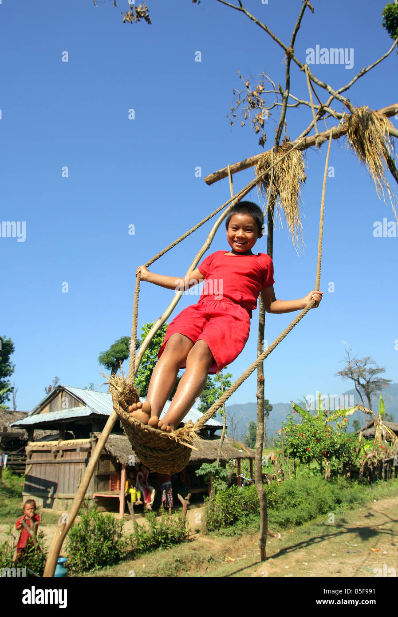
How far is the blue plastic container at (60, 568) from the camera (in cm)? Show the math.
Edge pixels: (63, 557), (60, 577)
True size ≈ 36.3 cm
Apparent size = √((63 − 60)² + (577 − 557)²) = 20 px
Focal length ≈ 410 px
Depth = focal length × true size ÷ apparent size = 410 × 36.3 ÷ 20 = 744.1 cm
